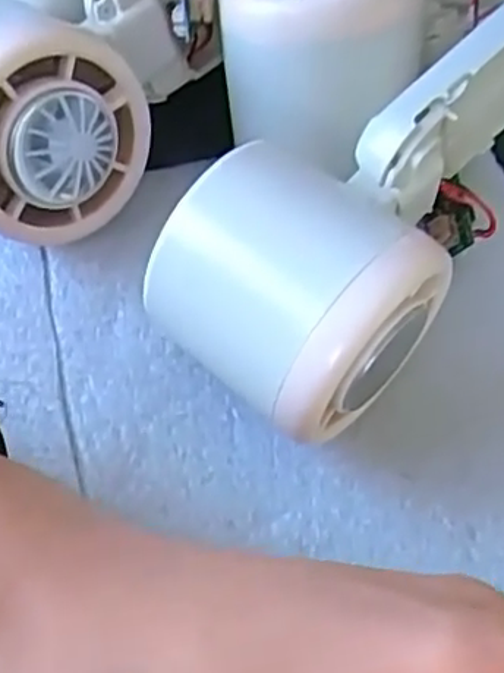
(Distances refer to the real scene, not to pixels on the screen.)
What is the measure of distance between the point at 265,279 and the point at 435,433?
0.067 m

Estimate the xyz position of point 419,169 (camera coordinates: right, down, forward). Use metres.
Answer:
(0.040, -0.040, 0.214)

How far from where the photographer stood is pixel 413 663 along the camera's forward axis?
0.116m

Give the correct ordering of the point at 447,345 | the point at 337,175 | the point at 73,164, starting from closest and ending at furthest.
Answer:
the point at 337,175 → the point at 447,345 → the point at 73,164

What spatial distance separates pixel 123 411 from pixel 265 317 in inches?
1.88

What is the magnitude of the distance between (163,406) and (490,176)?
0.391 ft

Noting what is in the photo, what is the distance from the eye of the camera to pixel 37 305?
238 millimetres

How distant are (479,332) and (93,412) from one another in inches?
4.30

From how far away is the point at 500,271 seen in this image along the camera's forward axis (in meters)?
0.254

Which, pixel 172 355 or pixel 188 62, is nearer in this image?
pixel 172 355

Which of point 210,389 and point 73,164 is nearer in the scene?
point 210,389

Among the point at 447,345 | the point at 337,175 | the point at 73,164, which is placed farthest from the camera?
the point at 73,164

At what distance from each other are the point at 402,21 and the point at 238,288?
0.085 meters

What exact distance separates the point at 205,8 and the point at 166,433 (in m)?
0.116

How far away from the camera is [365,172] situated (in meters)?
0.219

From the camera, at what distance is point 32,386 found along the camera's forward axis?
0.223m

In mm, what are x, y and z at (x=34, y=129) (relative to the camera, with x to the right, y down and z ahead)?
(-63, -59, 253)

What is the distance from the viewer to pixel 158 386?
0.744 feet

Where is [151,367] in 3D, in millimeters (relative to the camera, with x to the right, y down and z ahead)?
(-27, 8, 230)

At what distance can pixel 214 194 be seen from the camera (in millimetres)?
200

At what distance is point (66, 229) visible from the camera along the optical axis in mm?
242

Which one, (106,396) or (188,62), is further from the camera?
(188,62)

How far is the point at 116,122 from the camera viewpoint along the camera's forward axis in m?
0.237
